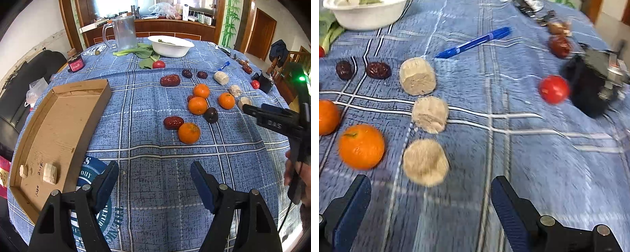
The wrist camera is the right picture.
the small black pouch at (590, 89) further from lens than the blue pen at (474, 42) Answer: no
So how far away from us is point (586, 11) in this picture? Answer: 0.72 meters
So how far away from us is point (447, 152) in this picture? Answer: 0.17 meters
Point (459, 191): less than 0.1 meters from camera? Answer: no
